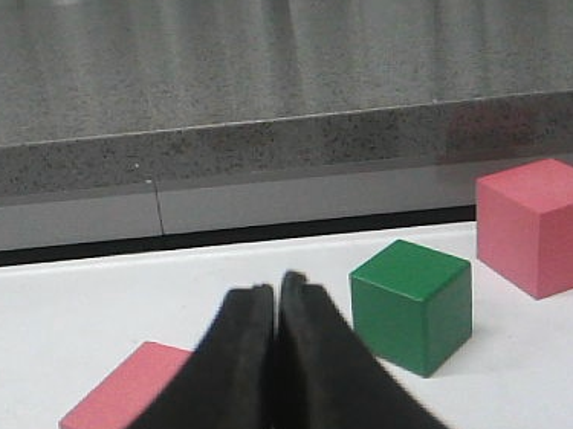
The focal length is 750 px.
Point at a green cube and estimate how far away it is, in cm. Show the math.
Pixel: (411, 307)
Edges: (410, 243), (410, 370)
Size in pixels = 370 - 243 = 127 px
Real size ≈ 7.2 cm
Depth = focal length * real size / size in pixels = 750 * 7.2 / 127 = 42.5 cm
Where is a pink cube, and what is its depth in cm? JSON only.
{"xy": [123, 403], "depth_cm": 32.3}
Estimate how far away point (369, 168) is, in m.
0.553
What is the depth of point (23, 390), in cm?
43.4
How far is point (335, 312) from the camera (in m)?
0.109
